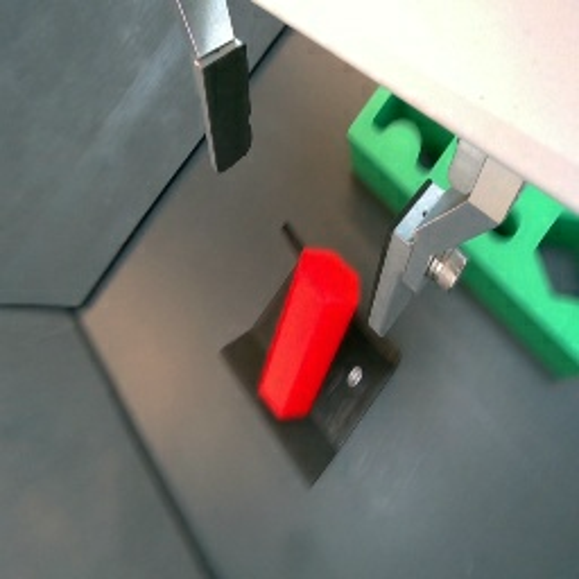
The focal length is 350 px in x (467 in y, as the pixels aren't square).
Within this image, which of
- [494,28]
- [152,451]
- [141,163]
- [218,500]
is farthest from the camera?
[141,163]

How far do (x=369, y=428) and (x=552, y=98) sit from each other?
10.99 inches

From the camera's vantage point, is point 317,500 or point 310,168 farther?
point 310,168

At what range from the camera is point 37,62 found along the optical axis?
13.88 inches

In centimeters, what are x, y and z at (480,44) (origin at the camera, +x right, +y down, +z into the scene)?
(3.8, -3.5, 6.6)

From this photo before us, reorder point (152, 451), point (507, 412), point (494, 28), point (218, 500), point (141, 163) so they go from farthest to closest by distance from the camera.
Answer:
point (141, 163)
point (152, 451)
point (218, 500)
point (507, 412)
point (494, 28)

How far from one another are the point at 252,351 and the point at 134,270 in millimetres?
171

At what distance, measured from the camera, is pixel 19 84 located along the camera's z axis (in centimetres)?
35.3

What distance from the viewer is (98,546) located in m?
0.304

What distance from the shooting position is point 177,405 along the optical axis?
14.33 inches

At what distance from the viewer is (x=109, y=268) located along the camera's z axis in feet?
1.371

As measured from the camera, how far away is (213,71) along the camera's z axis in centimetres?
13.8

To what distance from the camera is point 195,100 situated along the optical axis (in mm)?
396

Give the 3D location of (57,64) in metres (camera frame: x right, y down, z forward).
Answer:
(-0.230, -0.172, 0.356)

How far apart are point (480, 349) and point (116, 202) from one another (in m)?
0.387

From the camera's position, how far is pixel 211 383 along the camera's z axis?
0.359 metres

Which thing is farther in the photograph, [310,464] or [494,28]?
[310,464]

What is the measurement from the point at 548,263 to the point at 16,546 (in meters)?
0.477

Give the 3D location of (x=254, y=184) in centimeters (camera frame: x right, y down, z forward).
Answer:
(-3.1, -8.6, 38.6)

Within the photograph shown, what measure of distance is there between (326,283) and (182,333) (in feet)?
0.641

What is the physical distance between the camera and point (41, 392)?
0.358 meters

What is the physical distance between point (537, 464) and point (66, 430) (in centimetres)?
42.0

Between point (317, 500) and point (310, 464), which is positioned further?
point (317, 500)
